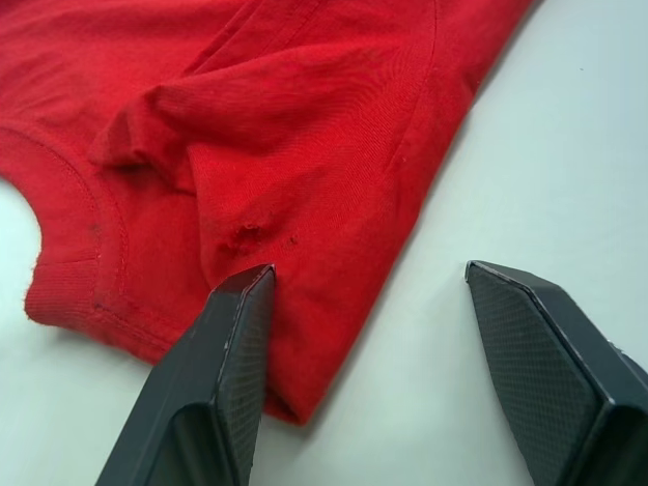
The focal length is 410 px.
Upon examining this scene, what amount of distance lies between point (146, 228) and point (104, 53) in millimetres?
85

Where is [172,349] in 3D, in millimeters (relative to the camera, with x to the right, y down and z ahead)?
(-24, 17, 65)

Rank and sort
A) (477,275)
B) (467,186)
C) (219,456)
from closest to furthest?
(219,456), (477,275), (467,186)

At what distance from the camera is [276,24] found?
0.130 meters

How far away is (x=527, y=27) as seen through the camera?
14.3 centimetres

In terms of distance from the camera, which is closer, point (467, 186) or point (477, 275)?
point (477, 275)

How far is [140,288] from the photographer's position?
0.102m

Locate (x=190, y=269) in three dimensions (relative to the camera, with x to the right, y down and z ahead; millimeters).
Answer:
(-34, 7, 105)

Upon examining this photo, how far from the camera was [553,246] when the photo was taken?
104 millimetres

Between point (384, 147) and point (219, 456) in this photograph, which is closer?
point (219, 456)

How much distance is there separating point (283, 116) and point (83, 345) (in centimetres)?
8.2

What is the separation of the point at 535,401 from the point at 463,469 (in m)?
0.024

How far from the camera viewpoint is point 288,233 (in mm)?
102

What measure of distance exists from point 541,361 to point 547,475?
0.062 ft

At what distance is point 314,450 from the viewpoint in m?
0.091

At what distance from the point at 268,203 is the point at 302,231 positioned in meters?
0.012

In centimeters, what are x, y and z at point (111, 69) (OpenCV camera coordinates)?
(-7.7, -6.2, 14.6)

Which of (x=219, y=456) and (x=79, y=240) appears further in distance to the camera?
(x=79, y=240)

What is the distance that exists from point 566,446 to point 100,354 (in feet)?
0.343

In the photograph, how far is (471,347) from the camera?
0.096 m

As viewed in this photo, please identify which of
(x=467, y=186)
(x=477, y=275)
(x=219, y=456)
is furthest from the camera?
(x=467, y=186)

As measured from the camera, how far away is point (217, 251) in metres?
0.101

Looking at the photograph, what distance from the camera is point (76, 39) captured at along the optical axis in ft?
0.523
